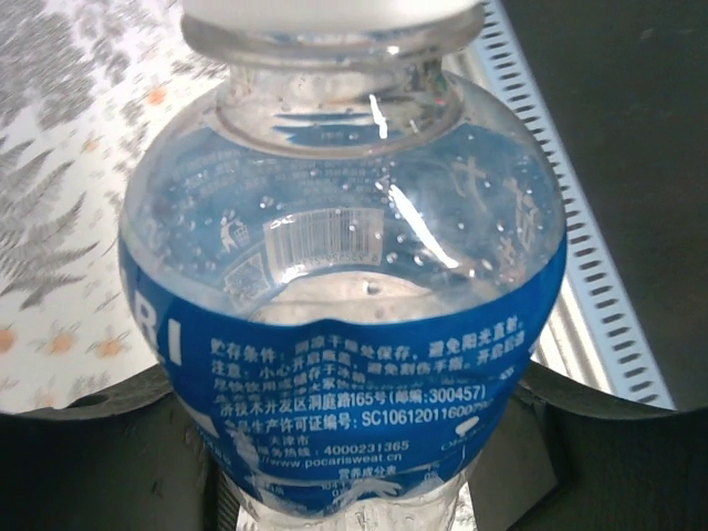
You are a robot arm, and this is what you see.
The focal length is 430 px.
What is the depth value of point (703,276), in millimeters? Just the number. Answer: 351
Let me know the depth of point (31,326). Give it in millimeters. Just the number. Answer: 316
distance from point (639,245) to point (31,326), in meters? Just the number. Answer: 0.480
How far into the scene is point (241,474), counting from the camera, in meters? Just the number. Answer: 0.073
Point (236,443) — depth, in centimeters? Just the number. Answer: 6.6
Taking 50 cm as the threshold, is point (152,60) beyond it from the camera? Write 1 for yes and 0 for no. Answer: 0
